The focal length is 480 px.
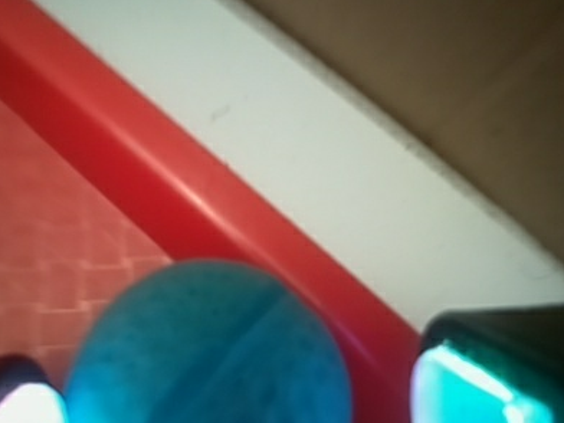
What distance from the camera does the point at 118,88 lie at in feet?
0.302

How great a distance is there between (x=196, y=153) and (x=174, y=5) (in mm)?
56

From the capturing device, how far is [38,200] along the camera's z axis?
0.322 feet

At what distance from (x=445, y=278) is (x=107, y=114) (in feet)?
0.276

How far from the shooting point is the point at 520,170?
111mm

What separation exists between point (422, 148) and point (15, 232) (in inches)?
3.90

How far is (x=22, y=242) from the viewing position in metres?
0.095

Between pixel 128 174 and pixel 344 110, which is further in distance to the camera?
pixel 344 110

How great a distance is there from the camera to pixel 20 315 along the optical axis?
9.0 cm

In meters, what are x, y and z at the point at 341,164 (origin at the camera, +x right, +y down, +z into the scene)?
(0.015, -0.012, 0.118)

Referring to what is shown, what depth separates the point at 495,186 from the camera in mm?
119

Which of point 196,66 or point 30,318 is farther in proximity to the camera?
point 196,66

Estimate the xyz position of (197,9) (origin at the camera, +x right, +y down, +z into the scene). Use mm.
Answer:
(-22, -54, 124)

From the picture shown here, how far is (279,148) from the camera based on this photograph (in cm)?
11.6

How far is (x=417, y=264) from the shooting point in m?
0.114

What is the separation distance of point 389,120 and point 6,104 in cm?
9.3

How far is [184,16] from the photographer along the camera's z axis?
0.404ft

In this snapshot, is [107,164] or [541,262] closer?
[107,164]

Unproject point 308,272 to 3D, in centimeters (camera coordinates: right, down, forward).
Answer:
(0.5, 1.1, 8.7)

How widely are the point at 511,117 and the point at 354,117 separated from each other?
0.037m

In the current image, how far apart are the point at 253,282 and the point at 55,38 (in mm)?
67
